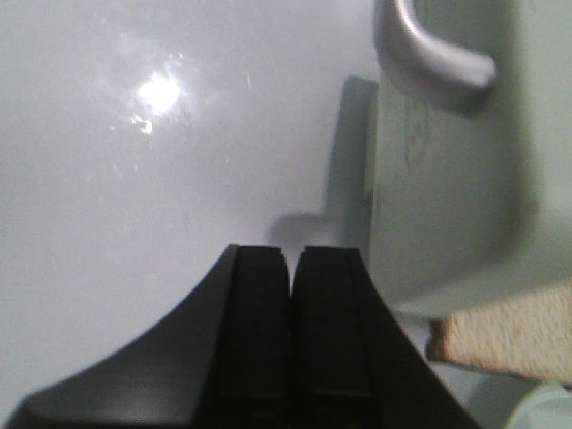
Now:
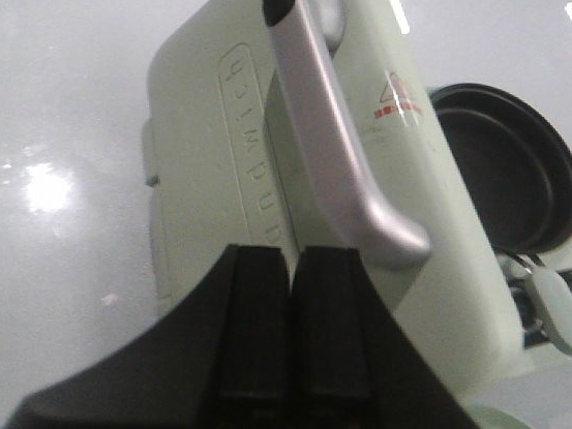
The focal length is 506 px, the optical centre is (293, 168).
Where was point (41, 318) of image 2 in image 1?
[264, 170]
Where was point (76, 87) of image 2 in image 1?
out of view
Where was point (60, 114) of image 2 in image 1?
[307, 6]
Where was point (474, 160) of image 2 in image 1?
out of view
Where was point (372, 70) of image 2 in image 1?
out of view
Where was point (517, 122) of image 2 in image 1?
out of view
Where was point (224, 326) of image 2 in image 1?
on the gripper
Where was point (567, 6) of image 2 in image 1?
out of view
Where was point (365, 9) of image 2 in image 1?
out of view
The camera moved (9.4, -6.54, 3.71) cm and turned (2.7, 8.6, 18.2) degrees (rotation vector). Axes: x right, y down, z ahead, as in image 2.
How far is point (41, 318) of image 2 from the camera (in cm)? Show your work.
Match in image 1: (264, 170)
Lens distortion: small
Corrected for the turn = (264, 170) rotated by (-2.7, -8.6, -18.2) degrees = (194, 215)
Disparity in x = 194 − 41 = 153 px
Pixels from centre = 194 − 293 = -99 px
Depth = (focal length × move right − pixels from centre × move ahead) / disparity = (506 × 9.4 − (-99) × 3.71) / 153 = (4756.4 − (-367.29)) / 153 = 5123.69 / 153 = 33.5 cm
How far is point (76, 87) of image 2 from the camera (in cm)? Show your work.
Match in image 1: out of view, so can't triangulate
Depth by eye ≈ 43.5 cm
